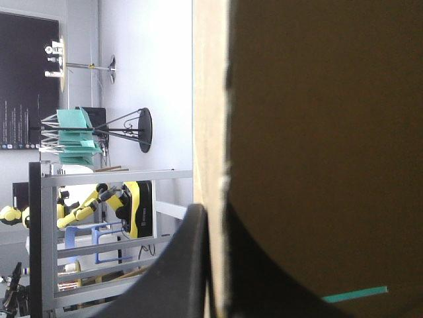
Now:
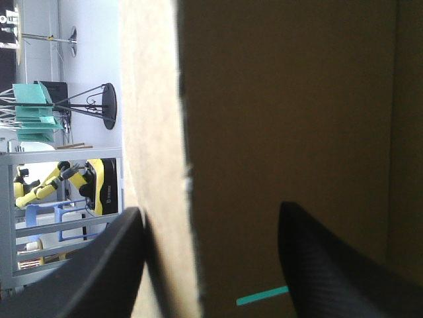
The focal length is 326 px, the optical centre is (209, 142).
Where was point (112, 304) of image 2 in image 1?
on the gripper
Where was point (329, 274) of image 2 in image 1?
on the gripper
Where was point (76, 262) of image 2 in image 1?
on the gripper
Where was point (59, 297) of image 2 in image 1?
on the gripper
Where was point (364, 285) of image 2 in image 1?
on the gripper
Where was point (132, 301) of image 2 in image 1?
on the gripper
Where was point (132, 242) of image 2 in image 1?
on the gripper
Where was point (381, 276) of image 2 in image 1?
on the gripper
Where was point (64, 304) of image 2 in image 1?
on the gripper
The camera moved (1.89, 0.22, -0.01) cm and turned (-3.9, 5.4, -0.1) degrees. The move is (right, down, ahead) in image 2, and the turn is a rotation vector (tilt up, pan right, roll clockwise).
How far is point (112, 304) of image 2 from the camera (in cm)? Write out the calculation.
Same point in image 1: it moves with the camera, so can't triangulate
Estimated depth ≈ 7.7 cm
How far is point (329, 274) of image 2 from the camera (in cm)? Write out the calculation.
Same point in image 1: it moves with the camera, so can't triangulate
Estimated depth ≈ 7.4 cm
